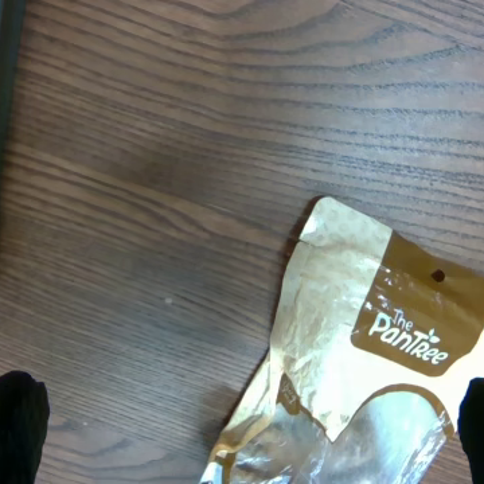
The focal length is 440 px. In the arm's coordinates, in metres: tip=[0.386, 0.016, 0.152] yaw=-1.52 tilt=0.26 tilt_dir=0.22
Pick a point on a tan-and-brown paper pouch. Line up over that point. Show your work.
Tan-and-brown paper pouch: pixel (397, 327)
Spot straight below the gripper: (258, 248)
Gap right in the picture ≈ 0.073 m
Gap up in the picture ≈ -0.034 m
Picture right, in the arm's axes = (cos(yaw), sin(yaw)) = (cos(-1.52), sin(-1.52)) = (0.051, -0.999)
Picture up, in the arm's axes = (-sin(yaw), cos(yaw)) = (0.999, 0.051)
Move = gap right × picture right + gap up × picture up = 0.073 × (0.051, -0.999) + (-0.034) × (0.999, 0.051) = (-0.030, -0.075) m
New position = tip + move = (0.386, 0.016) + (-0.030, -0.075) = (0.356, -0.059) m
Length of the move = √((-0.030)² + (-0.075)²) = 0.081 m
Already lined up (within 0.02 m)? 0.081 ≥ 0.02, so no
